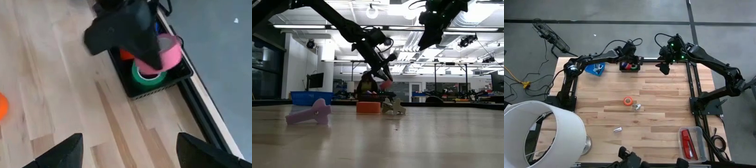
### Need the left-right offset of the basket at (151, 86) wrt the fingertips. I need it in inches.
2.2 to the right

### Give the along-axis distance from the fingertip plane to the basket at (151, 86). I need it in inches. Digits only.
9.7

